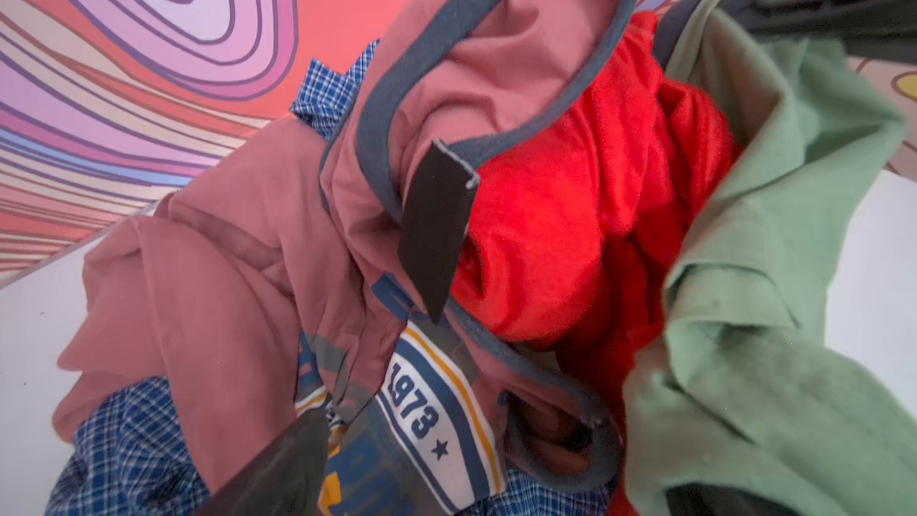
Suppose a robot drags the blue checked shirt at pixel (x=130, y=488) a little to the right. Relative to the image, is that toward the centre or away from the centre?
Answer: toward the centre
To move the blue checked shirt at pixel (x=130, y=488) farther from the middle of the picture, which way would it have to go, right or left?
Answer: left
